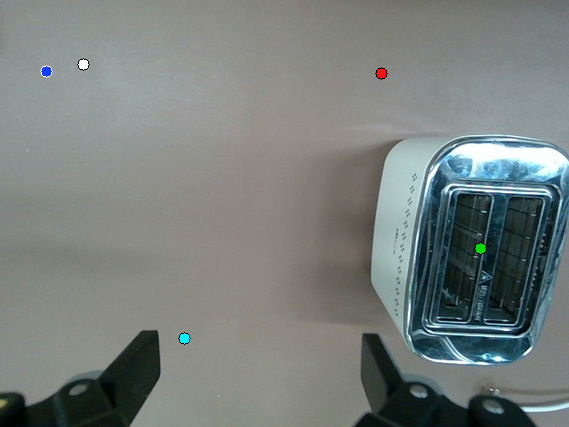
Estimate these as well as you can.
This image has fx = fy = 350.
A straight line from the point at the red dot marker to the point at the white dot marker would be 42cm long.
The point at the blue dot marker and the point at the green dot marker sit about 60cm from each other.
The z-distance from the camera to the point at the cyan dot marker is 57cm.
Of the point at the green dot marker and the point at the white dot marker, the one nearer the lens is the point at the green dot marker.
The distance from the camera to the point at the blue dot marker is 48cm.
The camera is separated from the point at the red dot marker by 48cm.
